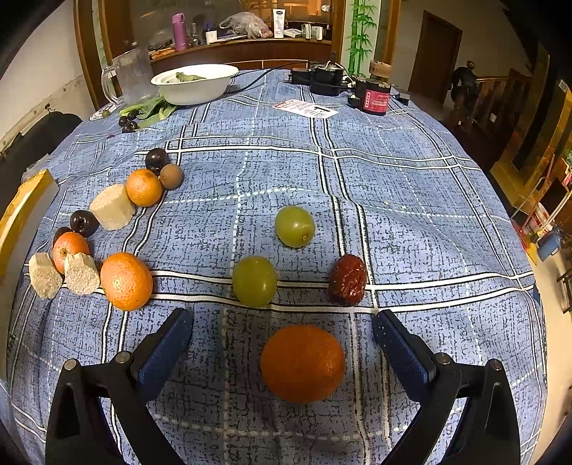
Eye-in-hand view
distance camera the larger pale chunk
Reply in plain English. If something is missing from the image, reply 'absent'. -> The larger pale chunk appears at a camera distance of 132 millimeters.
Give the pixel coordinates of a white bowl. If something is missing from the image, reply 'absent'. -> column 194, row 83
depth from camera for the orange located at column 301, row 363
Reply in plain English. If something is missing from the image, reply 'absent'. -> Relative to the camera, the orange located at column 301, row 363 sits at a depth of 76 millimeters.
Camera-to-pixel column 222, row 280 range? Reply in plain English. -> Relative to the camera, pixel column 222, row 280 sits at a depth of 125 millimeters.
